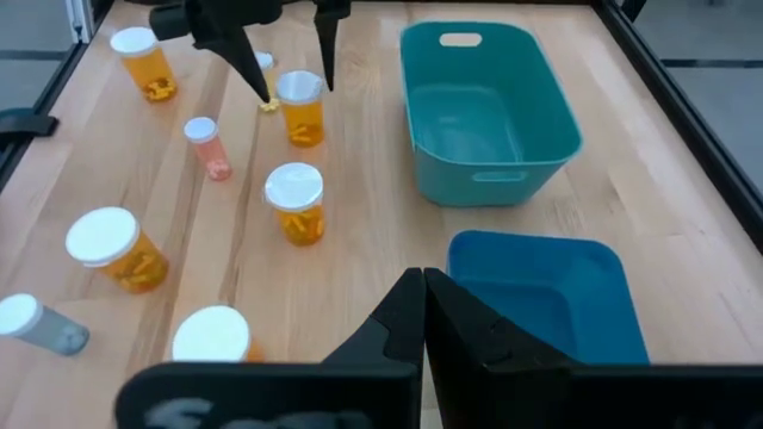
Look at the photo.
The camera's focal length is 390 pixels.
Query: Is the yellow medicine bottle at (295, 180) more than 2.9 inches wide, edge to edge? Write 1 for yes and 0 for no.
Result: 0
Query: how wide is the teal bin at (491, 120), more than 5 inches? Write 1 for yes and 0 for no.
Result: 1
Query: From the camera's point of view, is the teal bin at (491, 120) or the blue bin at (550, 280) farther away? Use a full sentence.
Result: Comparing how far the blue bin at (550, 280) and the teal bin at (491, 120) are from the camera, the farther is the teal bin.
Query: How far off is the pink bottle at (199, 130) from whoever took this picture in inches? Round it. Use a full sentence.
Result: The pink bottle at (199, 130) lies at roughly 13 inches from the camera.
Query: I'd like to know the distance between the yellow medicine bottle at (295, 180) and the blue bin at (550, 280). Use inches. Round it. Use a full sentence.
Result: As the crow flies, the yellow medicine bottle at (295, 180) to the blue bin at (550, 280) is 9 inches.
